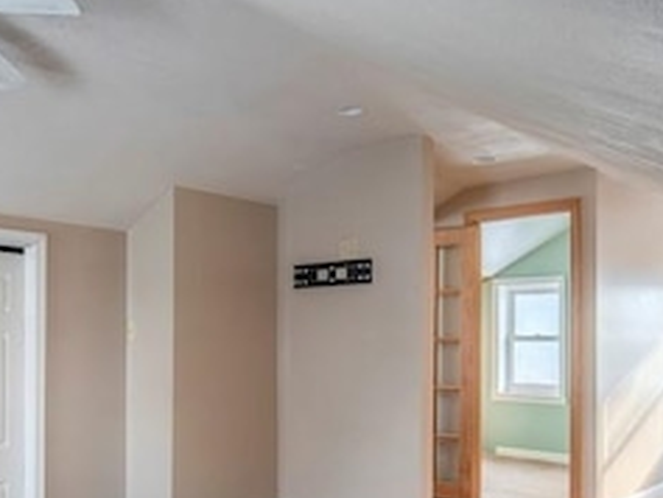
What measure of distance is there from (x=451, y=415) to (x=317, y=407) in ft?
5.70

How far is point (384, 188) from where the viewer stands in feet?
17.3

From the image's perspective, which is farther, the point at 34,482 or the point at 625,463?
the point at 625,463

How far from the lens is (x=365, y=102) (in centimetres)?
453

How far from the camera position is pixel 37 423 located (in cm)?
464

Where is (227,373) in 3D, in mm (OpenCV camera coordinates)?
(-764, 906, 5267)

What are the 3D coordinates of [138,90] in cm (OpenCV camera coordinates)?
(-103, -81, 394)

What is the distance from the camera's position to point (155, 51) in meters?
3.60

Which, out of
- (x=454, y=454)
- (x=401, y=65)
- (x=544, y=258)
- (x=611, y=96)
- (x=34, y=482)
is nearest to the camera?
(x=611, y=96)

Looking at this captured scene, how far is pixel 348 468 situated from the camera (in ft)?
16.9

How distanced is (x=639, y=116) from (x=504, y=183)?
13.8ft

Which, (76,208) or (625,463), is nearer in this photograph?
(76,208)

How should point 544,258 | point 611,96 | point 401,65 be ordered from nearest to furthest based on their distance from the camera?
point 611,96
point 401,65
point 544,258

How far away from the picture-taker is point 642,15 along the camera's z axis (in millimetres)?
1445

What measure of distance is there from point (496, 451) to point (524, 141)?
4972mm

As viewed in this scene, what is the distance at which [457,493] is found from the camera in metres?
6.32

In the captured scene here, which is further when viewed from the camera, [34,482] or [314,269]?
[314,269]

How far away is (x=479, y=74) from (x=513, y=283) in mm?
6832

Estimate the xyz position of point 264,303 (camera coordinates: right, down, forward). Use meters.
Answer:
(-0.54, 0.43, 5.63)

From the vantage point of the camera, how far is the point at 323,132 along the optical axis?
4.98 meters

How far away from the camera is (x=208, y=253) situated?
17.3ft

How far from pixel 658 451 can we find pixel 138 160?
16.7 feet

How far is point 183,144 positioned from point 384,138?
139 centimetres
